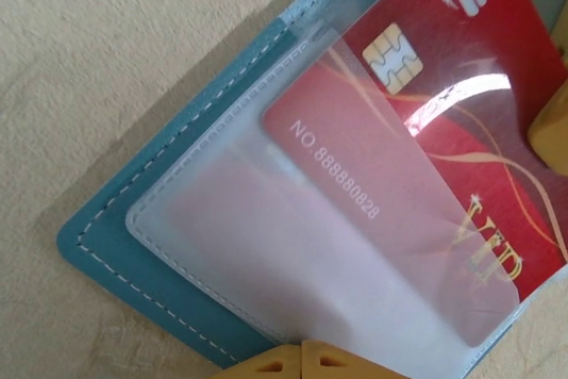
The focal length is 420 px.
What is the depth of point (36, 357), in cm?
8.0
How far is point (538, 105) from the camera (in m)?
0.089
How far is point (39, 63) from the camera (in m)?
0.070
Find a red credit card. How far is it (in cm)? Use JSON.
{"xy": [447, 68], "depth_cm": 8.1}
